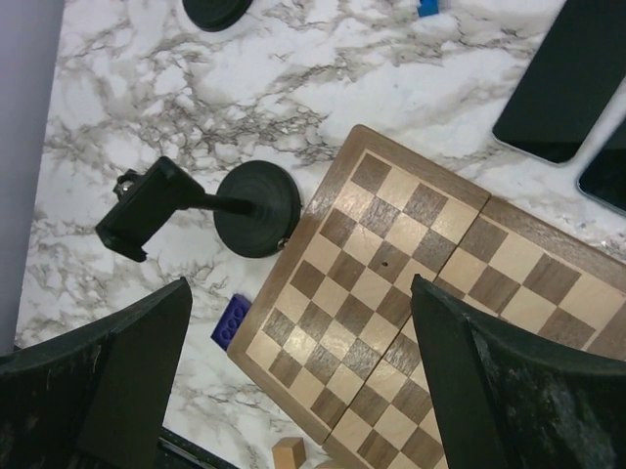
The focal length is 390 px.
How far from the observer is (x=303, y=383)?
0.389 meters

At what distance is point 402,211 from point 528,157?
11.7cm

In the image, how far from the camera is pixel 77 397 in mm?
81

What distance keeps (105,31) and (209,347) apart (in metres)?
0.497

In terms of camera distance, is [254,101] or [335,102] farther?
[254,101]

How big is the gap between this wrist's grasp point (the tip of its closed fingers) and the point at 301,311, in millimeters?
251

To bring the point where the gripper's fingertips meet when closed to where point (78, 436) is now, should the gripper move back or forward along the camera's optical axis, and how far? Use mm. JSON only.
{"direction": "back", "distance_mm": 68}

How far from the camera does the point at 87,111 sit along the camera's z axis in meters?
0.587

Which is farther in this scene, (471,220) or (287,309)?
(287,309)

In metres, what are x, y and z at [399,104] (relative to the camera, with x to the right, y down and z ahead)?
(0.084, -0.132, 0.382)

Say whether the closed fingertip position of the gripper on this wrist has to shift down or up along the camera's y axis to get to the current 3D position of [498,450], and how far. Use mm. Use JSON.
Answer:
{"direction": "down", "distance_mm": 23}

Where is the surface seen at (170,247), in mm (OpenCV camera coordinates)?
(-190, 14, 504)

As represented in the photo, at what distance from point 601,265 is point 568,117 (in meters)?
0.123

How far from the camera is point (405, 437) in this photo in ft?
1.125

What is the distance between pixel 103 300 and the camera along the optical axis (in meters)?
0.556

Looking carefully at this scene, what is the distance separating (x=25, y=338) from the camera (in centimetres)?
63.4

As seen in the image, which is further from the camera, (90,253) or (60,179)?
(60,179)

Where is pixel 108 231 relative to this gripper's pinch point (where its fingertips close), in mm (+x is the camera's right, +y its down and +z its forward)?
(-135, -23, 110)

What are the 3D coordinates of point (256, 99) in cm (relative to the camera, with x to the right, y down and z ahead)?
(-7.0, -16.3, 45.4)

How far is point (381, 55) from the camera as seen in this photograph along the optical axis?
1.284ft

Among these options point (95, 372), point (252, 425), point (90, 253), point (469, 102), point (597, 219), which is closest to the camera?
point (95, 372)

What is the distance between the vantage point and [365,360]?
36.2cm

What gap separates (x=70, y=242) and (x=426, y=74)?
1.844 feet

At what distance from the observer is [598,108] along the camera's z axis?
30.5 centimetres

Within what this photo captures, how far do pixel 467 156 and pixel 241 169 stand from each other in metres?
0.244

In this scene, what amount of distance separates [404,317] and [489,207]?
0.120 meters

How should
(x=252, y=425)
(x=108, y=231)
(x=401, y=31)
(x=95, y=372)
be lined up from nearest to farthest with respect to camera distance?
1. (x=95, y=372)
2. (x=108, y=231)
3. (x=401, y=31)
4. (x=252, y=425)
